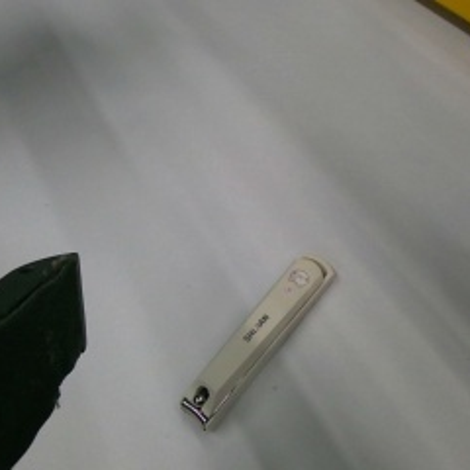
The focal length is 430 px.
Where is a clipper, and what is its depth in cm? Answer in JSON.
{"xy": [226, 376], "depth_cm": 13.6}
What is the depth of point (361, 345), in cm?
15.0
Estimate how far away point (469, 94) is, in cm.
20.1
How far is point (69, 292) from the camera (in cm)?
8.2
